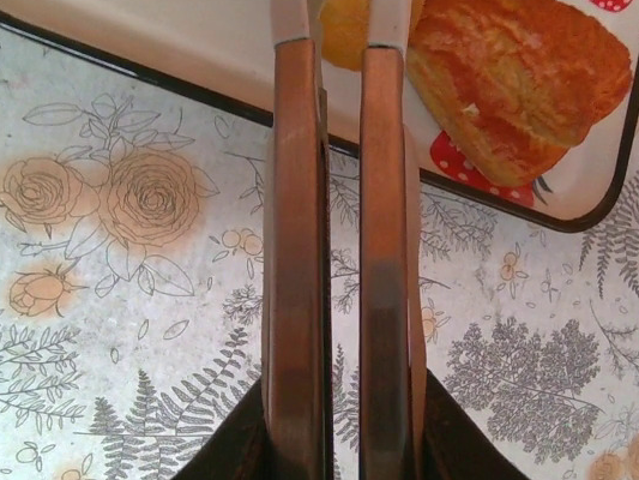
- What is the direct line distance between the point at (x=98, y=385) and the tray located at (x=222, y=28) in centimetres? Reply in plain English.
- Around 16 centimetres, point to point.
- camera to the tray located at (x=222, y=28) distance pls
In centimetres, please. Reply in plain English.
- 20 centimetres, roughly.
- I want to know how far the point at (x=608, y=291) is from the point at (x=543, y=401). In centimetres, please. Reply in plain English.
- Looks like 8 centimetres.
- Less than 10 centimetres between the lens and the point at (x=543, y=401)? (yes/no)
- no
- depth check: the point at (x=608, y=291) vs the point at (x=145, y=189), which is farther
Reply in plain English.
- Probably the point at (x=608, y=291).
- Relative to the camera, is the point at (x=466, y=42) nearer than the point at (x=423, y=426)? (yes/no)
- no
- I need the actual distance from the point at (x=423, y=426) to the point at (x=466, y=42), not the on-screen one. In centimetres, please. Reply in plain English.
- ~19 centimetres
